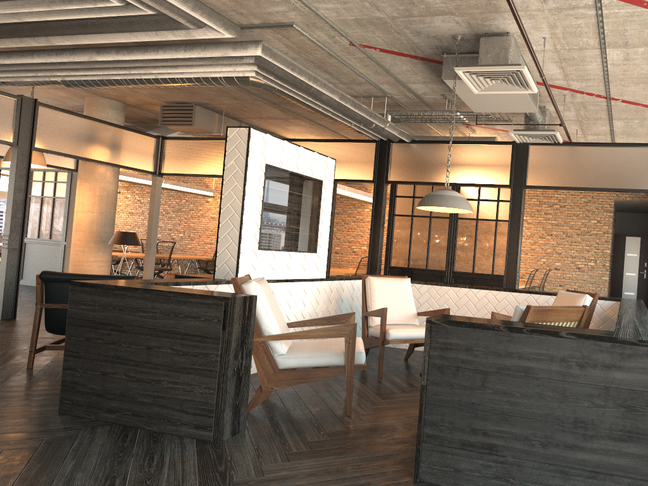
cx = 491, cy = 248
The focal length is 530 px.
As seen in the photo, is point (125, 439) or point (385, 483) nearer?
point (385, 483)

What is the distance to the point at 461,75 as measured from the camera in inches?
178

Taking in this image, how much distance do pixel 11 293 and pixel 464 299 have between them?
561cm

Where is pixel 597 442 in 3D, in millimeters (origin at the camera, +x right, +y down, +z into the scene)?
(499, 901, 2448)

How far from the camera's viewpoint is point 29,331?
18.9 ft

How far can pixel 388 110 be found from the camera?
663 centimetres

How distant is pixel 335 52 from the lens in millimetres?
5254

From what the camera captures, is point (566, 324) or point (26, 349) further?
point (26, 349)

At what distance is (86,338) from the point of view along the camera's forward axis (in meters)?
3.24

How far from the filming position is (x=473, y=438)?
102 inches

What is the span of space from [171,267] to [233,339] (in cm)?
991

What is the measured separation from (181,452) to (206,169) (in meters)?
6.45

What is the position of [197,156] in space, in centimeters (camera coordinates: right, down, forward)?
(-459, -143, 821)

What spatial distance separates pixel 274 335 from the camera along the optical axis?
11.7 feet

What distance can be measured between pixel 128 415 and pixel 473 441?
213 centimetres

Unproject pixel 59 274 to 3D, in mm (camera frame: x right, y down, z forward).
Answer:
(-3557, 220, 4337)

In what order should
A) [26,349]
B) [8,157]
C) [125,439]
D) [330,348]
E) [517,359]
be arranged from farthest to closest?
[8,157], [26,349], [330,348], [125,439], [517,359]

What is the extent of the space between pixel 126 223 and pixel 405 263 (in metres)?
10.7

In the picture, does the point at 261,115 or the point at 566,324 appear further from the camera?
the point at 261,115

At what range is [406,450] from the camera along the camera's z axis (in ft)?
10.1

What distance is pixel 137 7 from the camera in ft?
12.2

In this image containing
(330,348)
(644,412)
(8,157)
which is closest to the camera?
(644,412)

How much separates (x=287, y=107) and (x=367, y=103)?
1.37 m
